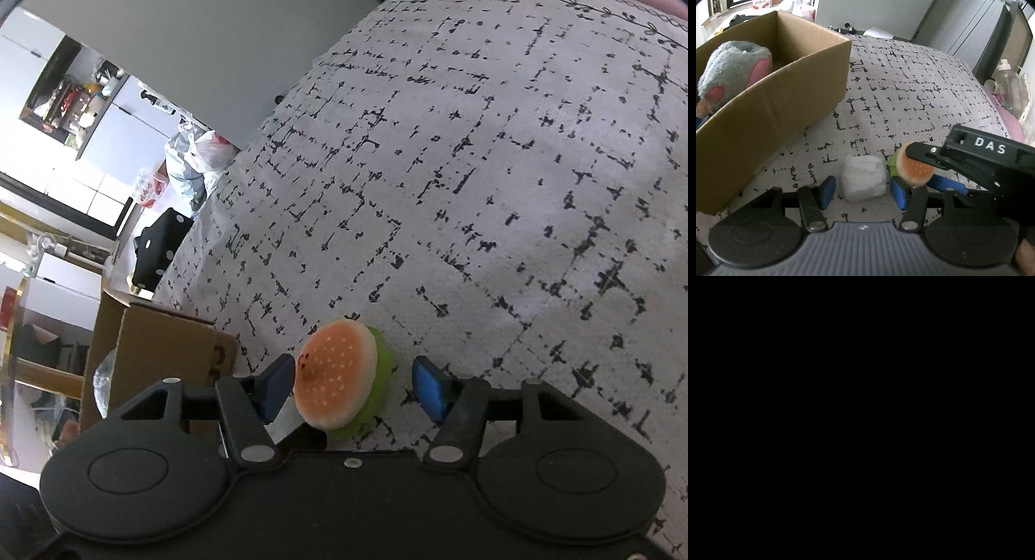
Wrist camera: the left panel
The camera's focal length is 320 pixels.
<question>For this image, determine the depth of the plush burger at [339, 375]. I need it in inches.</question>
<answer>Around 5.7 in.</answer>
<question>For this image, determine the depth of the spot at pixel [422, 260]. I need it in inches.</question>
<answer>Around 6.8 in.</answer>
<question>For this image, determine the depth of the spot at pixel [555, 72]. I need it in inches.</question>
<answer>Around 5.6 in.</answer>
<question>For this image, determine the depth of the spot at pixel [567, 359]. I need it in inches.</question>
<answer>Around 4.4 in.</answer>
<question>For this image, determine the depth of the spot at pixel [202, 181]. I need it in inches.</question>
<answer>Around 53.5 in.</answer>
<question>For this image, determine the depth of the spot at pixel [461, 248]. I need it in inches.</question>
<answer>Around 6.3 in.</answer>
